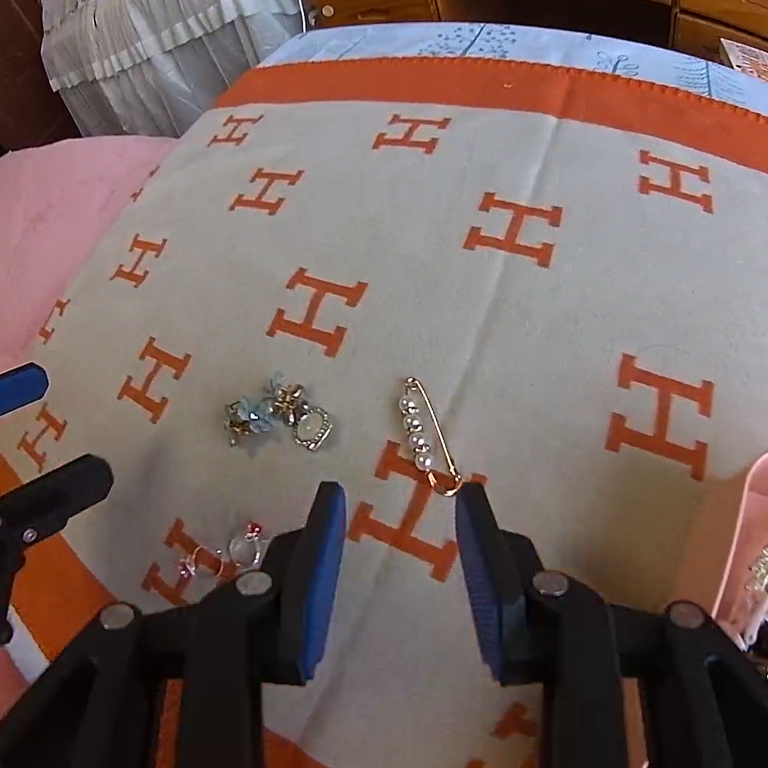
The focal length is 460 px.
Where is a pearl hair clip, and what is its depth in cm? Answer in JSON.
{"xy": [412, 394], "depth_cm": 20.0}
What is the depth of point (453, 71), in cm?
30.8
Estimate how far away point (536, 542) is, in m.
0.162
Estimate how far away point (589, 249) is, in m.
0.210
